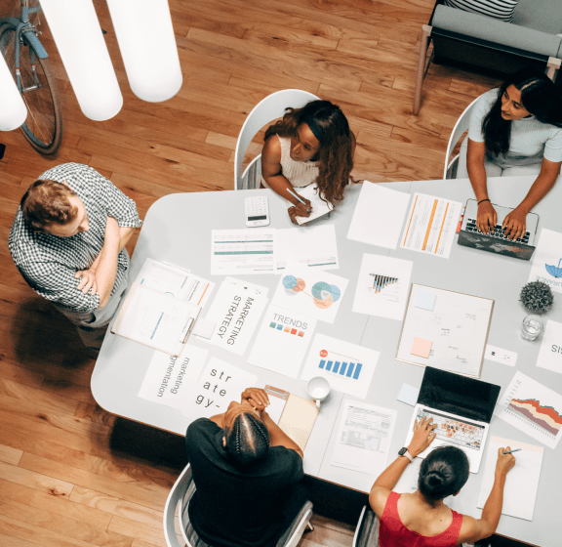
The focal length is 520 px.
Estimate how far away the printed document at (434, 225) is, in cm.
222.3
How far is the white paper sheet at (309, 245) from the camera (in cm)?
221.1
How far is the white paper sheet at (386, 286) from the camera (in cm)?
214.5
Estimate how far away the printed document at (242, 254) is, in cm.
221.7
